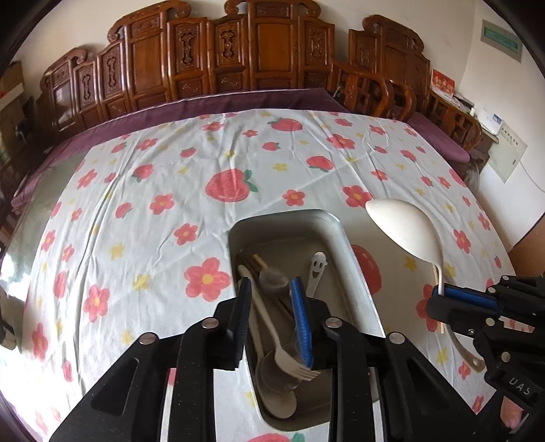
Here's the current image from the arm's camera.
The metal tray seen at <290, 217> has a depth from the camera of 231 millimetres.
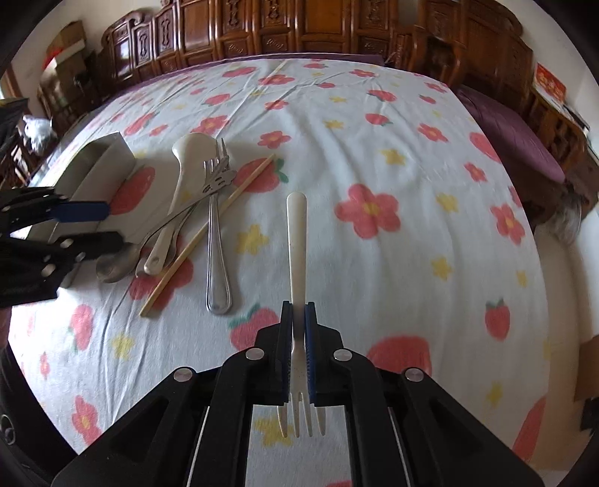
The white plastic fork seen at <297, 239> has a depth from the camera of 122 millimetres.
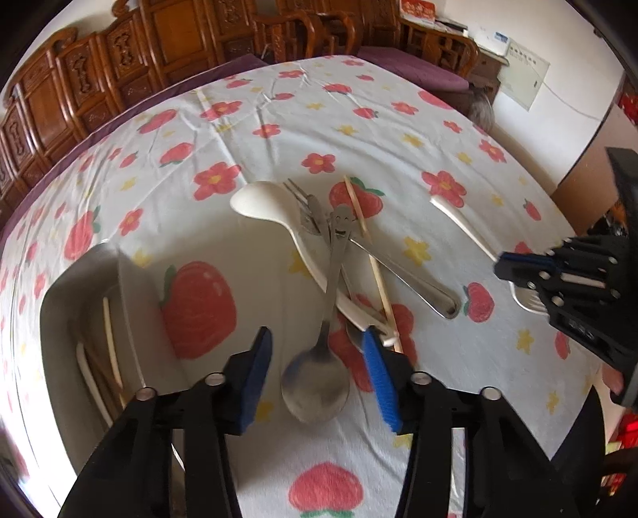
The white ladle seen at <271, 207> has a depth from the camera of 171 millimetres.
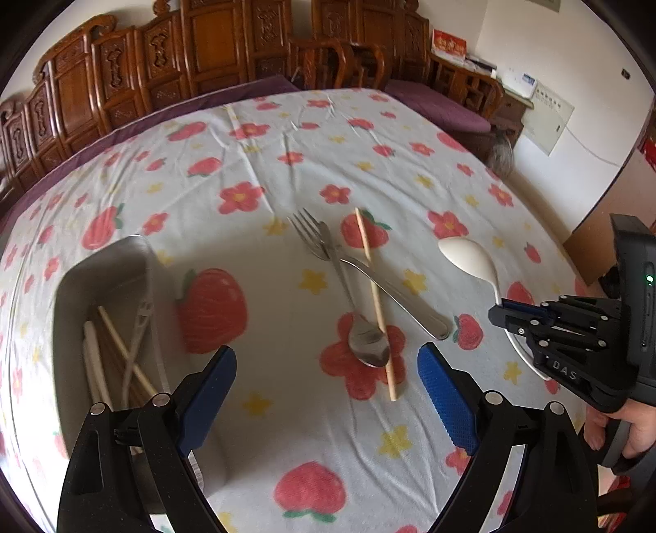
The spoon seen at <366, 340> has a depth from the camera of 182 millimetres.
